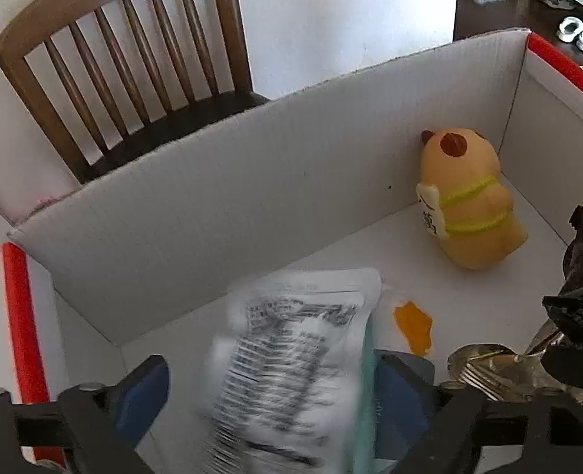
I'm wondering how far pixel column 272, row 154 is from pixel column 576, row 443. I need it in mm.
155
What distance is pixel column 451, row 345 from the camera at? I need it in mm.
216
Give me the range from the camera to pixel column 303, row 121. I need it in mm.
182
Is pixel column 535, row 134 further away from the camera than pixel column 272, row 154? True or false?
True
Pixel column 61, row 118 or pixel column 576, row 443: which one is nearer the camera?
pixel column 576, row 443
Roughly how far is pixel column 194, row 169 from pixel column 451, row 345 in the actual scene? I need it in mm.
155
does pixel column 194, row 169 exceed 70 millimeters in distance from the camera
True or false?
True
